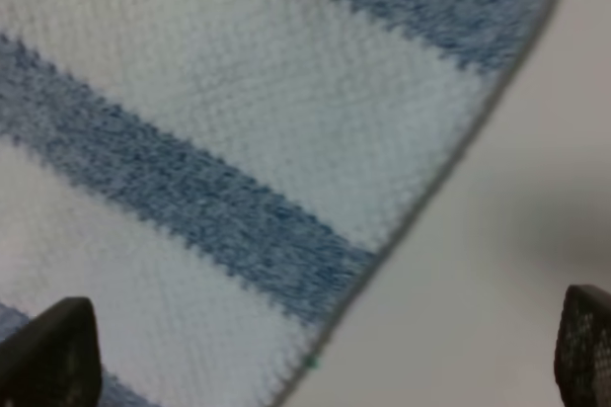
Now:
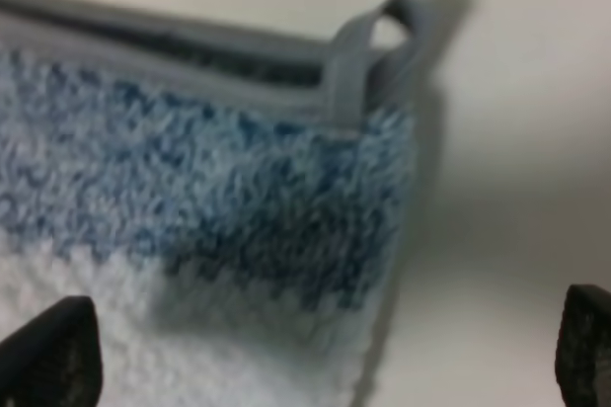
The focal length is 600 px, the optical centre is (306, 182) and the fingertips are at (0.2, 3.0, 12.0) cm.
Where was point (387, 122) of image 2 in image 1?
out of view
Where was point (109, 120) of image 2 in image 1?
out of view
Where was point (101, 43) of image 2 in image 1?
out of view
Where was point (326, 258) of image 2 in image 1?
[478, 42]
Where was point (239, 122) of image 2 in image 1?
out of view
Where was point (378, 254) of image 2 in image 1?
[507, 49]
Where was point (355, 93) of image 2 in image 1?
out of view
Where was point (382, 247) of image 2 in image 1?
[510, 46]
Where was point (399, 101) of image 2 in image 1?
out of view
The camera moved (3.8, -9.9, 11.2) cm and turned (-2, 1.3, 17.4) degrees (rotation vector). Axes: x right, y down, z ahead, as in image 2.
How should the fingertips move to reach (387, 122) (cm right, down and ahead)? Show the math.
Same point in image 1: out of view, so can't triangulate
Depth ≈ 11.9 cm
Right of the camera = (x - centre x) · depth / focal length = (387 - 306) · 11.9 / 600 = 1.6 cm
Down from the camera = (y - centre y) · depth / focal length = (122 - 182) · 11.9 / 600 = -1.2 cm
From the fingertips = (right, down, depth) - fingertips = (1.6, -1.2, 11.9) - (0.2, 3.0, 12.0) = (1.4, -4.2, -0.1) cm
Between the fingers? no
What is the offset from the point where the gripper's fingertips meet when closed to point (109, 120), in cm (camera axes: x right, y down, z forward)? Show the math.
Same point in image 1: out of view, so can't triangulate
Depth ≈ 12.7 cm
Right of the camera = (x - centre x) · depth / focal length = (109 - 306) · 12.7 / 600 = -4.2 cm
Down from the camera = (y - centre y) · depth / focal length = (120 - 182) · 12.7 / 600 = -1.3 cm
From the fingertips = (right, down, depth) - fingertips = (-4.2, -1.3, 12.7) - (0.2, 3.0, 12.0) = (-4.4, -4.3, 0.7) cm
Between the fingers? no
